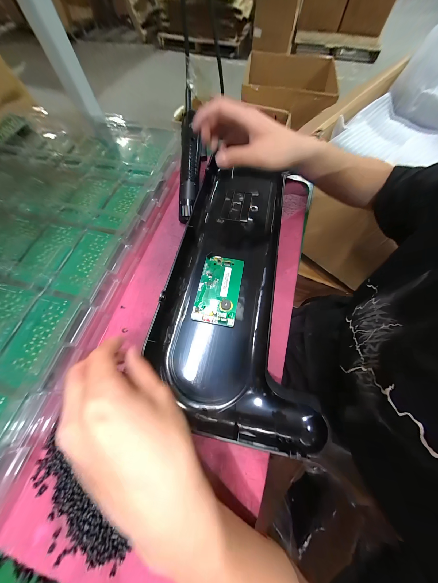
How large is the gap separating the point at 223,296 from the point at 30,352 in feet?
0.81

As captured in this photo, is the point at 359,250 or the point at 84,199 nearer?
the point at 84,199

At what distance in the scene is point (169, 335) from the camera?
25.2 cm

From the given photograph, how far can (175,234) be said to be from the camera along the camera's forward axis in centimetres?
33.0

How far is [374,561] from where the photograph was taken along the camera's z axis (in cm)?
17.0

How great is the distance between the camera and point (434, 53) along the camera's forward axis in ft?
1.65

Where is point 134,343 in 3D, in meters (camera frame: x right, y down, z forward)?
(-0.113, 0.070, 0.251)

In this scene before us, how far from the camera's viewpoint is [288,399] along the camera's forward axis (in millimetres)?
209

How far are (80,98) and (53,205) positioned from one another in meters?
0.32

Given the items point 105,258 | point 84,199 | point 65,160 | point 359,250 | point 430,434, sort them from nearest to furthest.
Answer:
point 430,434
point 105,258
point 84,199
point 65,160
point 359,250

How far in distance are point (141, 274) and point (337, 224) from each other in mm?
491

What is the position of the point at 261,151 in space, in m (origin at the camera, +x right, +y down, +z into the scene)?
(0.055, -0.180, 0.240)

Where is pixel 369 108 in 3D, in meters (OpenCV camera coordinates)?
(0.414, -0.505, 0.513)

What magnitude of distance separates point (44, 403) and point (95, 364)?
0.14 metres

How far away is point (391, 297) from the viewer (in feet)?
0.89

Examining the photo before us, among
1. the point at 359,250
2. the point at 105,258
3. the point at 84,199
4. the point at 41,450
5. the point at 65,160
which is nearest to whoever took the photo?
the point at 41,450

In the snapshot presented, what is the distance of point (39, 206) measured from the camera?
12.75 inches

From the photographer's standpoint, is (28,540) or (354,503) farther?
(354,503)

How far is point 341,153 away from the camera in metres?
0.29

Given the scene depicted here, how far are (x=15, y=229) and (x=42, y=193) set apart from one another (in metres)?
0.08

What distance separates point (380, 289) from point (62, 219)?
55.1cm

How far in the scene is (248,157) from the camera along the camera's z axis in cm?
24.6
